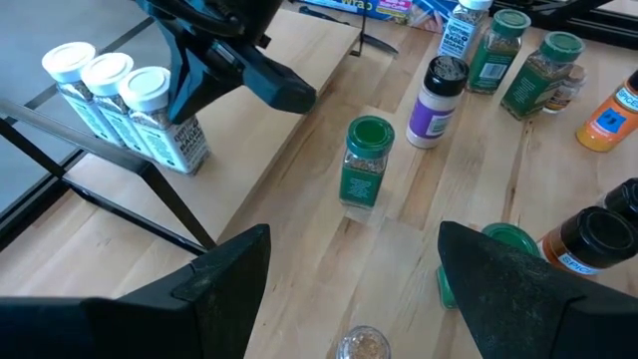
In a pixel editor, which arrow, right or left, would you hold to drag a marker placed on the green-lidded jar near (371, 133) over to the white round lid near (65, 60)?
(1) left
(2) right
(1) left
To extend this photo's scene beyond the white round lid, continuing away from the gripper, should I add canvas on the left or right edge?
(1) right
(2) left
(2) left
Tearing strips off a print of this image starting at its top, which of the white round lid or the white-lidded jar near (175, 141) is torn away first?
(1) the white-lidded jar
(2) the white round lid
(2) the white round lid
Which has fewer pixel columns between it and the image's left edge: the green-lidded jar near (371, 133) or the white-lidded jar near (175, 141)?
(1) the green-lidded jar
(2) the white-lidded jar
(2) the white-lidded jar
